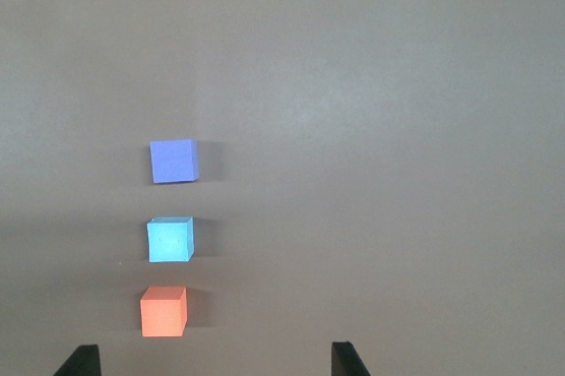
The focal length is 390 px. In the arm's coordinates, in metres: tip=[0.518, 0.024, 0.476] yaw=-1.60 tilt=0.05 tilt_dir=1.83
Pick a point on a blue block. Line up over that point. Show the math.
Blue block: pixel (171, 235)
Spot straight below the gripper: (247, 205)
Offset right in the image ≈ -0.112 m
Offset up in the image ≈ -0.035 m
Image right, in the arm's axes = (cos(yaw), sin(yaw)) = (cos(-1.60), sin(-1.60)) = (-0.029, -1.000)
Image up, in the arm's axes = (-sin(yaw), cos(yaw)) = (1.000, -0.029)
Move = offset right × image right + offset up × image up = -0.112 × (-0.029, -1.000) + (-0.035) × (1.000, -0.029) = (-0.032, 0.113) m
New position = tip + move = (0.518, 0.024) + (-0.032, 0.113) = (0.486, 0.137) m
Distance to move = √((-0.032)² + 0.113²) = 0.117 m
Already lined up (within 0.02 m)? 0.117 ≥ 0.02, so no
